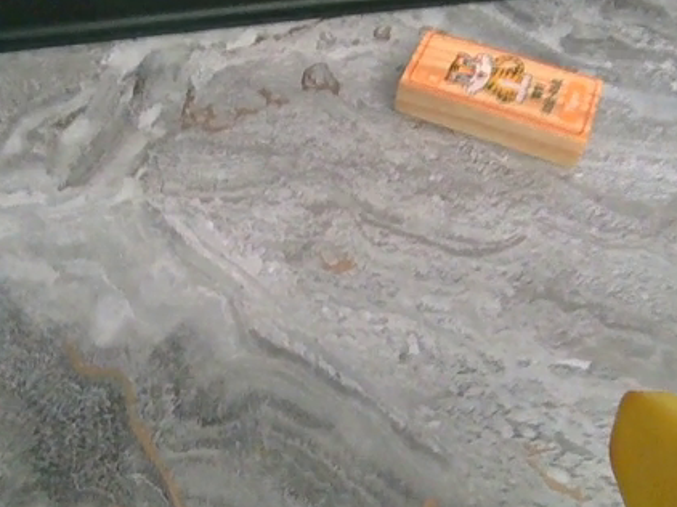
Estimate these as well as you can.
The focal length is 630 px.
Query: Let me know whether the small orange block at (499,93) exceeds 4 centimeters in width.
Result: nope
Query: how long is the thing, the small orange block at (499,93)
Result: 6.0 centimeters
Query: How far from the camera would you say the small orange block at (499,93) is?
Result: 20.0 centimeters
